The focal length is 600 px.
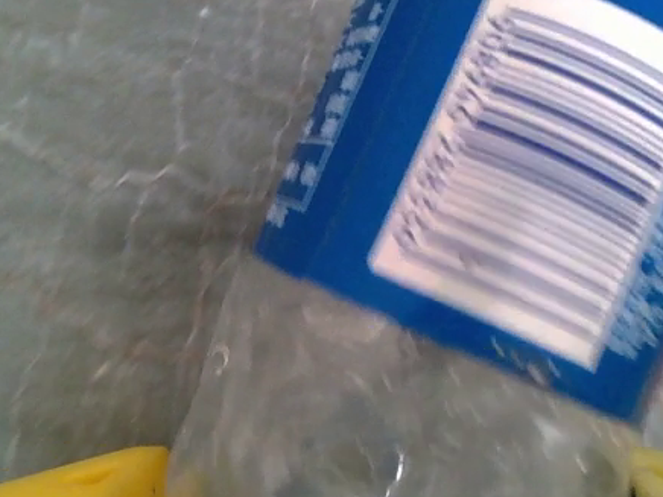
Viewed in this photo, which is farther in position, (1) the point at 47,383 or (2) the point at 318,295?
(1) the point at 47,383

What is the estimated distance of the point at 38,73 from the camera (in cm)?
9.8

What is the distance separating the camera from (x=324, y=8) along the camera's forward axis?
10.7 cm

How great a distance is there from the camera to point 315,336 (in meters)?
0.072

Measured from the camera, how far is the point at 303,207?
0.243ft

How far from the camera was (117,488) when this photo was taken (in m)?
0.079

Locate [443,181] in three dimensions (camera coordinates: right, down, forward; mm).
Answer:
(12, -7, 64)

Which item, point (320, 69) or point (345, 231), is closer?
point (345, 231)

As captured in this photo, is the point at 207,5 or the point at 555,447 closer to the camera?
the point at 555,447

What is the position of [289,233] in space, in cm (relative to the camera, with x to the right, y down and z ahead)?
(-0.5, -0.2, 7.5)

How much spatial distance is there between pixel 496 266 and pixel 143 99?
0.067m

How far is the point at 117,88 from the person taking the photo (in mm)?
100

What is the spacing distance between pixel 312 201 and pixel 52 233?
0.163 feet

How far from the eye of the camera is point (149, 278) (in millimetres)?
102

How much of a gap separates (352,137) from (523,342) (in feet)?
0.101

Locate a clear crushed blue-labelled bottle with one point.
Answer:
(496, 269)

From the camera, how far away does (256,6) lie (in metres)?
0.105
